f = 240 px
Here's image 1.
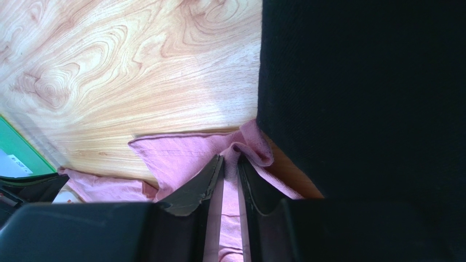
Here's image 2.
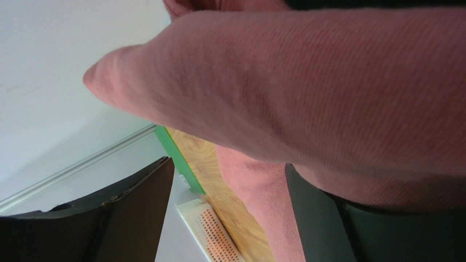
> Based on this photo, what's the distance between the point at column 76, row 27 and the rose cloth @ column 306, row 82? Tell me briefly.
About 11.5 in, straight-line.
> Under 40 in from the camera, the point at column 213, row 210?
yes
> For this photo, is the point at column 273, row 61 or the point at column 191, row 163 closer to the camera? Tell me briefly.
It looks like the point at column 273, row 61 is nearer.
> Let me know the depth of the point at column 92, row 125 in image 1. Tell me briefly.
Somewhere near 11.4 in.
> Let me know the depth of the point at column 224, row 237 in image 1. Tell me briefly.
Depth: 11.1 in.
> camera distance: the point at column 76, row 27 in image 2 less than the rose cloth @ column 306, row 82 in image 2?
no
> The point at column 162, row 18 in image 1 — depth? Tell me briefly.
That's 5.7 in.
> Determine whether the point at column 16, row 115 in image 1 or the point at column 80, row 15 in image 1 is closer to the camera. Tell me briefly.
The point at column 80, row 15 in image 1, it seems.
